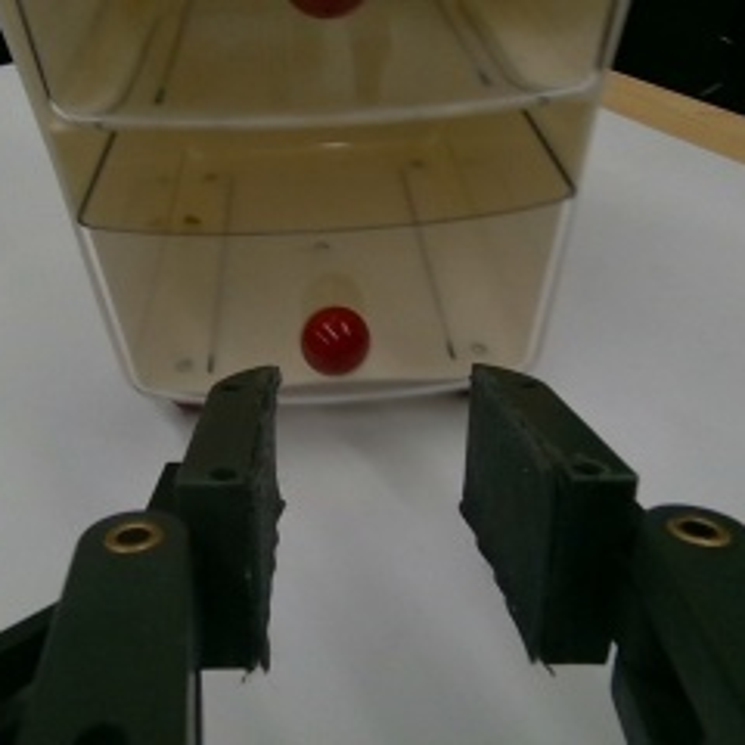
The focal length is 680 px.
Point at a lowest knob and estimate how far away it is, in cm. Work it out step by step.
Location: (333, 339)
Opposite edges: (335, 305), (335, 374)
Size in the image = 374 - 305 = 69 px
True size ≈ 1.7 cm
Distance from the camera = focal length * true size / size in the image = 680 * 1.7 / 69 = 16.8 cm
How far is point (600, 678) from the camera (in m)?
0.162
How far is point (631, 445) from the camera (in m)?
0.212
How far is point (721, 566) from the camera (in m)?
0.064
